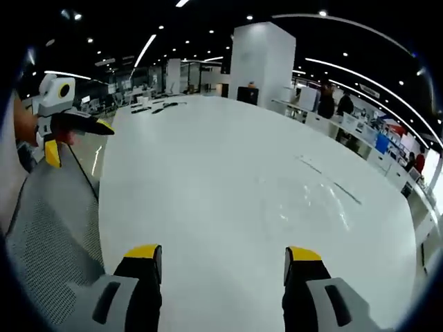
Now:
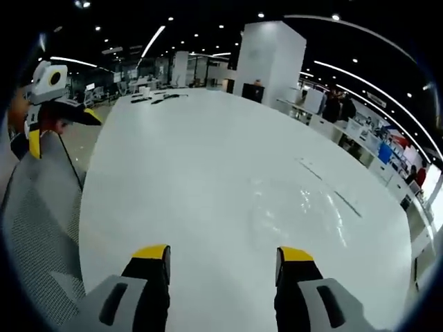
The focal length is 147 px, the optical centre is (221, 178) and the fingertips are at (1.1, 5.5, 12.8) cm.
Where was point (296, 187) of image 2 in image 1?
[299, 183]
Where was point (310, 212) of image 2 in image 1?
[313, 205]
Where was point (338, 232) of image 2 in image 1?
[342, 219]
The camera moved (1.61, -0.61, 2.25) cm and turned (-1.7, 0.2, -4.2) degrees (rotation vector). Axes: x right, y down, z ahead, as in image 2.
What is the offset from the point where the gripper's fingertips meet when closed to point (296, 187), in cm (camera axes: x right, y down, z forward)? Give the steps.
Same point in image 1: (299, 183)
Lens distortion: small
Corrected for the turn = (299, 183) rotated by (1.7, -0.2, 4.2) degrees = (298, 184)
Parallax in y = 184 - 187 = -3 px, too small to triangulate
Estimated depth ≈ 31.6 cm
Right of the camera ≈ 17.7 cm
Down from the camera ≈ 2.1 cm
From the fingertips = (right, down, depth) - fingertips = (17.7, 2.1, 31.6) - (1.1, 5.5, 12.8) = (16.6, -3.4, 18.8) cm
If I closed now, would that point be between the fingertips? no
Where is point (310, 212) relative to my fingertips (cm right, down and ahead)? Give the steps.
Same point in image 1: (313, 205)
Lens distortion: too large to triangulate
Estimated depth ≈ 26.0 cm
Right of the camera ≈ 18.4 cm
Down from the camera ≈ 7.1 cm
From the fingertips = (right, down, depth) - fingertips = (18.4, 7.1, 26.0) - (1.1, 5.5, 12.8) = (17.3, 1.6, 13.2) cm
If I closed now, would that point be between the fingertips? no
